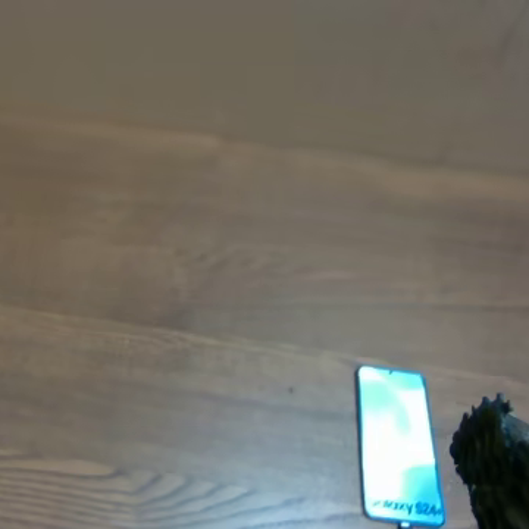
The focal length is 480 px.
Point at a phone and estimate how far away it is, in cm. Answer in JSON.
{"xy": [403, 500], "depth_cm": 46.1}
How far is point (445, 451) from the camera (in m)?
0.495
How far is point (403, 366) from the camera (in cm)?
55.3
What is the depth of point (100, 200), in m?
0.689
